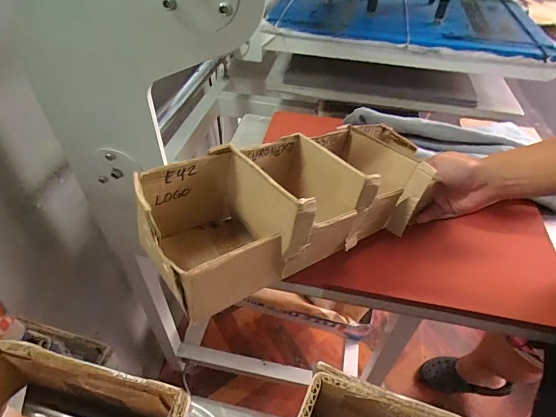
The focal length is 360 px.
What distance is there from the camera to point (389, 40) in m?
0.763

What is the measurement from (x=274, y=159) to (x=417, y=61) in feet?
1.647

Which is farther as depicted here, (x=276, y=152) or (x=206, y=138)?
(x=206, y=138)

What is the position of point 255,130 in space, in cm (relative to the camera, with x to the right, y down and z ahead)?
(-4.6, -15.9, 72.4)

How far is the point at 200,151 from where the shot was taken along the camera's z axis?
0.997 meters

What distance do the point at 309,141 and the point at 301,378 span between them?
0.780 m

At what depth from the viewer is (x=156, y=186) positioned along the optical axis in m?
0.320

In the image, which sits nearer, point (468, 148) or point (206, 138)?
point (468, 148)

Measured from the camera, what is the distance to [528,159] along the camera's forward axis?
44.0 cm

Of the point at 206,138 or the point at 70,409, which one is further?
the point at 206,138

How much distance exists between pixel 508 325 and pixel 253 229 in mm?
331

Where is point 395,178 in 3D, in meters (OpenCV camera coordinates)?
(0.144, -0.037, 0.435)

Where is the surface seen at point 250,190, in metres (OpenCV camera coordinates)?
(-0.027, -0.017, 0.345)

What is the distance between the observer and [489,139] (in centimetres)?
58.5

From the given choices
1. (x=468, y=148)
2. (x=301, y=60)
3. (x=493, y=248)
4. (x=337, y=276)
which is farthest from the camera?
(x=301, y=60)

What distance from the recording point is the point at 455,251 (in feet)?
1.622

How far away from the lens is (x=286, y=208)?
30.4 centimetres

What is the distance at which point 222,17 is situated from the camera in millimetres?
335

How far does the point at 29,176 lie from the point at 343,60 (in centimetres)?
64.0

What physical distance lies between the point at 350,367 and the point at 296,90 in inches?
31.30

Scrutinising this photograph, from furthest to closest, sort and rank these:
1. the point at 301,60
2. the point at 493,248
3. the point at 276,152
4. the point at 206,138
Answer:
the point at 206,138, the point at 301,60, the point at 493,248, the point at 276,152

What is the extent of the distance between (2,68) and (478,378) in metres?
1.297

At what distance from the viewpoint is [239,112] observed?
3.372 feet
